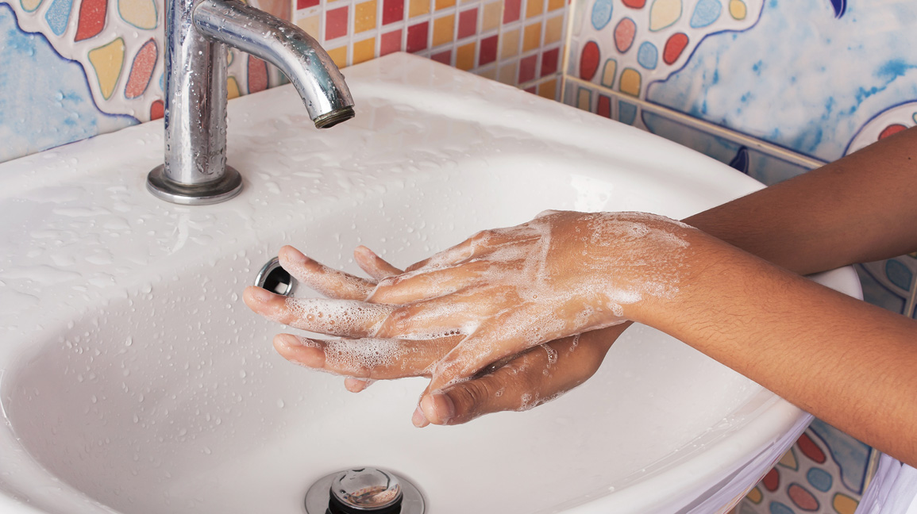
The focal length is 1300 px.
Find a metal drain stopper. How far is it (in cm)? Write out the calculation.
Pixel: (364, 493)
Edge pixels: (306, 493), (423, 496)
Apparent span = sqrt((423 - 306)^2 + (496 - 493)^2) = 117 px
Real span ≈ 6.2 cm
Distance from the camera = focal length * real span / apparent span = 1300 * 6.2 / 117 = 68.9 cm
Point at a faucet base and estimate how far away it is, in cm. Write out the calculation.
Pixel: (194, 191)
Edge pixels: (147, 187), (241, 189)
Apparent span = sqrt((241 - 147)^2 + (189 - 187)^2) = 94 px
Real span ≈ 5.1 cm
Distance from the camera = focal length * real span / apparent span = 1300 * 5.1 / 94 = 70.5 cm
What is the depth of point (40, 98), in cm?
71.2
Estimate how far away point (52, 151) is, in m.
0.723
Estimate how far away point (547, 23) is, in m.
1.033
